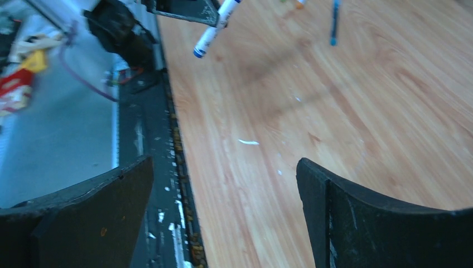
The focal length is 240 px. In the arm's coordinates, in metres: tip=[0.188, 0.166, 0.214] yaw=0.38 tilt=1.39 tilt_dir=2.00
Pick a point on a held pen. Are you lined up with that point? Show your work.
Held pen: pixel (215, 28)
Where the gripper would land if lowered vertically: (276, 217)
Gap right in the picture ≈ -0.029 m
Gap up in the picture ≈ 0.185 m
Picture right, in the arm's axes = (cos(yaw), sin(yaw)) = (cos(0.38), sin(0.38)) = (0.929, 0.371)
Picture up, in the arm's axes = (-sin(yaw), cos(yaw)) = (-0.371, 0.929)
Move = gap right × picture right + gap up × picture up = -0.029 × (0.929, 0.371) + 0.185 × (-0.371, 0.929) = (-0.096, 0.161) m
Target = tip + move = (0.188, 0.166) + (-0.096, 0.161) = (0.092, 0.327) m
Length of the move = √((-0.096)² + 0.161²) = 0.187 m
Lined up (within 0.02 m)? 0.187 ≥ 0.02, so no
